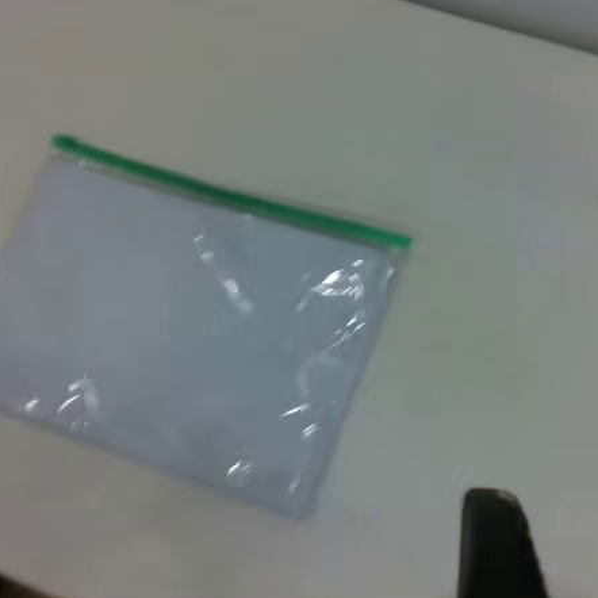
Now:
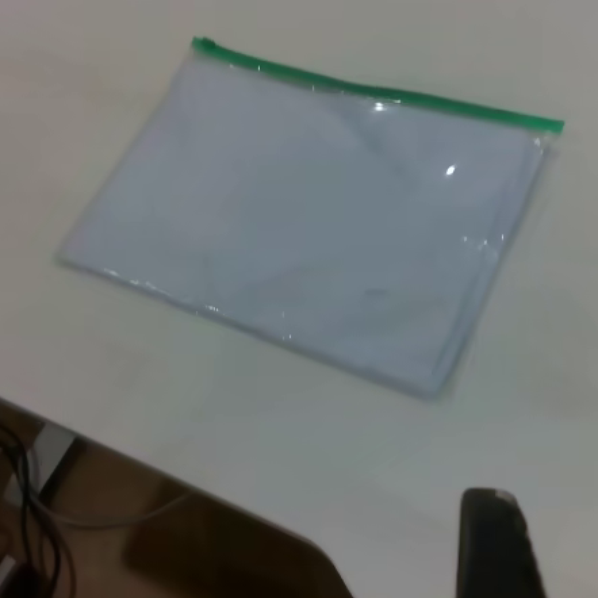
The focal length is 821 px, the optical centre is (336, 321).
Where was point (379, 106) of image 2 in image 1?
[240, 211]
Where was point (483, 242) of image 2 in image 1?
[340, 357]
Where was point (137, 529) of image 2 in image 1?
hidden
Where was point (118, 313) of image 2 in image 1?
[2, 441]
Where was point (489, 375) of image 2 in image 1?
[345, 492]
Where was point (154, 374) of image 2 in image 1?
[42, 503]
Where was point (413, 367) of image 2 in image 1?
[278, 486]
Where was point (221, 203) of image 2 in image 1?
[93, 321]
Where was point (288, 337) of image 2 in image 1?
[164, 461]
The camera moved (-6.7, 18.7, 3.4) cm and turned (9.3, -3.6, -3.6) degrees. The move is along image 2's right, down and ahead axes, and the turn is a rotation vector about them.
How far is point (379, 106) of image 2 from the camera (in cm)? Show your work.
Same point in image 1: (240, 211)
Lens distortion: small
Without the rotation = (240, 211) rotated by (-9.3, 3.6, 3.6) degrees = (295, 341)
Shift in y = 341 - 106 = 235 px
Pixels from centre = 341 - 321 = 20 px
Depth = (focal length · move down - pixels from centre · move ahead) / shift = (821 · 18.7 - 20 · 3.4) / 235 = (15352.7 - 68) / 235 = 15284.7 / 235 = 65.0 cm
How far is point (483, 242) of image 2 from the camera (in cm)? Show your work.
Same point in image 1: (340, 357)
Lens distortion: small
Without the rotation = (340, 357) rotated by (-9.3, 3.6, 3.6) degrees = (386, 495)
Shift in y = 495 - 242 = 253 px
Pixels from centre = 495 - 321 = 174 px
Depth = (focal length · move down - pixels from centre · move ahead) / shift = (821 · 18.7 - 174 · 3.4) / 253 = (15352.7 - 591.6) / 253 = 14761.1 / 253 = 58.3 cm
